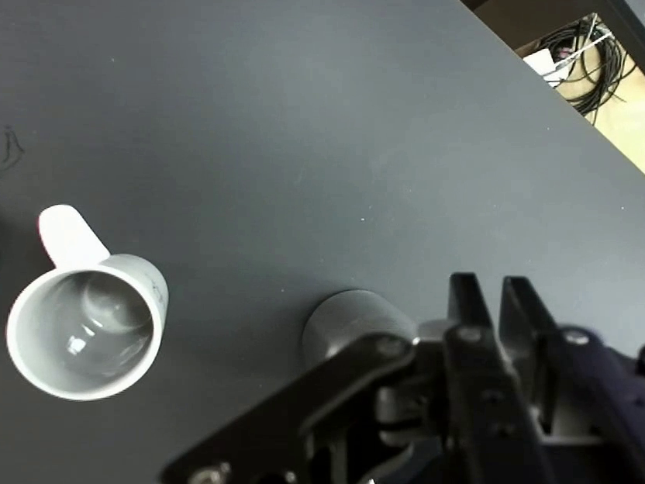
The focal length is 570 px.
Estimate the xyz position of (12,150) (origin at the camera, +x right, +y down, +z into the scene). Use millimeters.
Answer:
(-234, -69, 468)

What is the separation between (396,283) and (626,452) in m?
0.446

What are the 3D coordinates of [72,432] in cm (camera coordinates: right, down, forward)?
(-20.4, 15.8, 49.6)

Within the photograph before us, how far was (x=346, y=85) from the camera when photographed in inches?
19.69

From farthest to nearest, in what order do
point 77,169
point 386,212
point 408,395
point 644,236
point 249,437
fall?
point 644,236
point 386,212
point 77,169
point 408,395
point 249,437

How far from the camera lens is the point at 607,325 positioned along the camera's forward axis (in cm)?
56.9

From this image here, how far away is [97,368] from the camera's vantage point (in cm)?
41.3

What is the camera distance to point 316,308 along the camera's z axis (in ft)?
1.698

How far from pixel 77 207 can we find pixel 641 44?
51.2 cm

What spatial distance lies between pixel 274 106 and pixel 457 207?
0.623ft

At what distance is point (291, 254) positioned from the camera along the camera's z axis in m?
0.509

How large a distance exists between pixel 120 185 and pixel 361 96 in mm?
214

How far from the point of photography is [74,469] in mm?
500

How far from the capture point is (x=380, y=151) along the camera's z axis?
1.676ft

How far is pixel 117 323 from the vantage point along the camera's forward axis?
0.486 metres

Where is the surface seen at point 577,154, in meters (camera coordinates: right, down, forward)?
(0.253, -0.087, 0.542)

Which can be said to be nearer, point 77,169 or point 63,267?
point 63,267

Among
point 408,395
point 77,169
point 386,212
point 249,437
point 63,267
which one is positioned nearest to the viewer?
point 249,437

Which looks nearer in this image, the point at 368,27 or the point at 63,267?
the point at 63,267

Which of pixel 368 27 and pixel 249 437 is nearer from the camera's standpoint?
pixel 249 437

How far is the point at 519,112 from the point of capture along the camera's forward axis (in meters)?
0.528

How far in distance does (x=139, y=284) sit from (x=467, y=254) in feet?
0.989

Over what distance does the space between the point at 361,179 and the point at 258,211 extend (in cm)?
9.5
